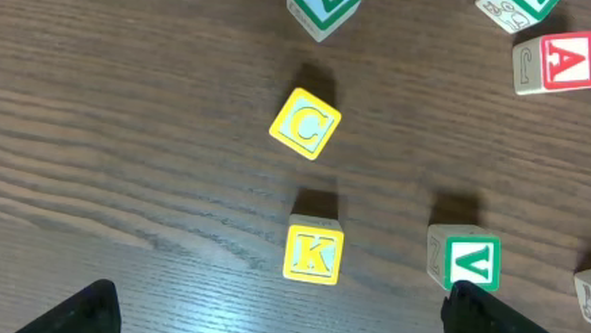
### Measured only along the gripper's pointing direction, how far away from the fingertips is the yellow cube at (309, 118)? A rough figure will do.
About 0.15 m.

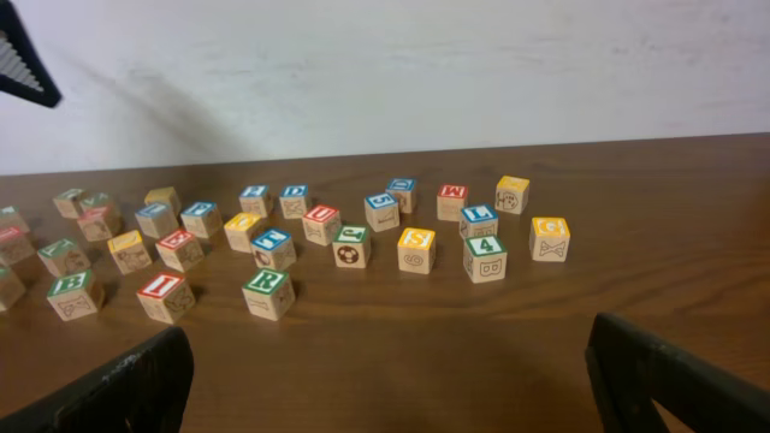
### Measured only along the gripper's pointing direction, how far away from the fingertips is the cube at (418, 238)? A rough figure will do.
About 0.25 m.

